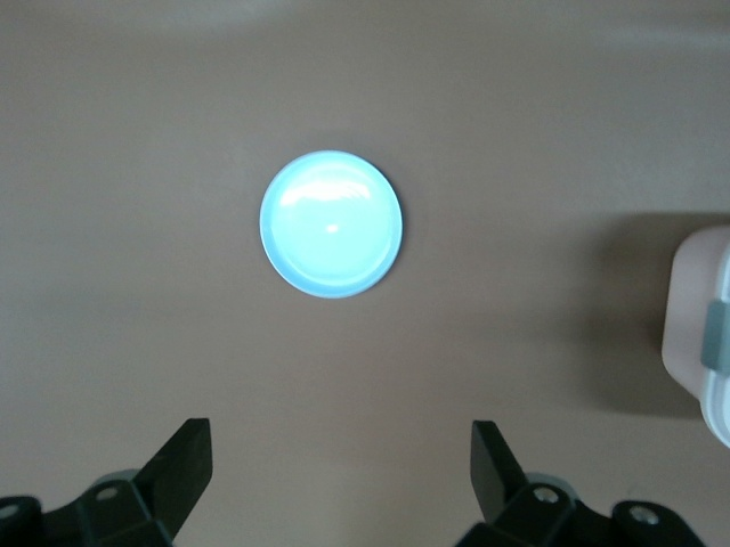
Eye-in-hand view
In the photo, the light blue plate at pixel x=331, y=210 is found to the left of the gripper.
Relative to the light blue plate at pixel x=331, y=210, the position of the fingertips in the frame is lower.
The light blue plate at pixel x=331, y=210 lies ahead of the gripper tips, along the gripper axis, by 42 centimetres.
